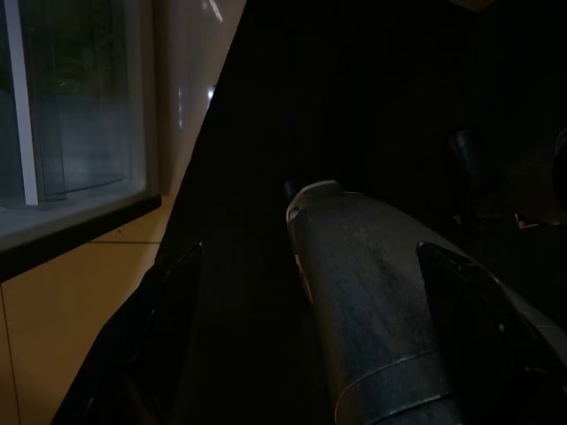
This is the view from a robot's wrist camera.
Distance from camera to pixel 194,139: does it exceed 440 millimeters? Yes
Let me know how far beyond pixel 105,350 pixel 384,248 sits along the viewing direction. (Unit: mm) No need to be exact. About 72 millimeters
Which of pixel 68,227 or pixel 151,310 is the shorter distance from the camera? Pixel 151,310
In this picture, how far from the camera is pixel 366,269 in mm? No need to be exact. About 130 millimeters
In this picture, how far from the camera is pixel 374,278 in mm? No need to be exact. About 125 millimeters
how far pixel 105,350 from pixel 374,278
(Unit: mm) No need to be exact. About 88 millimeters
